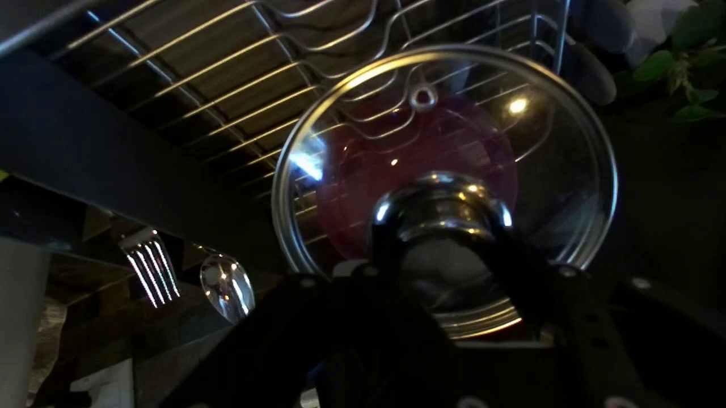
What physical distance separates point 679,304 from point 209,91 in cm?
33.0

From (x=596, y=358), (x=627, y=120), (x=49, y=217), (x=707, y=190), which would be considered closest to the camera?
(x=596, y=358)

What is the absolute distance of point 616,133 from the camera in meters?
0.425

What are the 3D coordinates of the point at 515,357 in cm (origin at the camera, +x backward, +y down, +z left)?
(-9.2, 3.4, -3.3)

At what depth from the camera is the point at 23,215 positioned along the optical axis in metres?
0.267

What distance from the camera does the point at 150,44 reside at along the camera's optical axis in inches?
11.35

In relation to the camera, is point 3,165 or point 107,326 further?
point 107,326

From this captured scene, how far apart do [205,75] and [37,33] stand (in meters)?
0.145

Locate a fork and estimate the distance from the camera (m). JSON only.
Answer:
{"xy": [151, 266], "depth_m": 0.293}

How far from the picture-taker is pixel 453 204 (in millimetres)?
171

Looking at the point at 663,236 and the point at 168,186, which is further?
the point at 663,236

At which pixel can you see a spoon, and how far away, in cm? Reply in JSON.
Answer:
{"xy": [227, 286], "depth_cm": 35.8}

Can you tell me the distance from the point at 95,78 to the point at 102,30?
42 millimetres

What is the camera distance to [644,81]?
1.303 feet

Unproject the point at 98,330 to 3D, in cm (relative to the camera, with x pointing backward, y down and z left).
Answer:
(-67.0, 20.0, 42.9)

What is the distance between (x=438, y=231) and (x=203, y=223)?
244mm

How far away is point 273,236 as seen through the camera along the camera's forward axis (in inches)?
18.12

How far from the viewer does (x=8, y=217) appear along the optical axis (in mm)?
259

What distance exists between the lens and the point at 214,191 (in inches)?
15.27
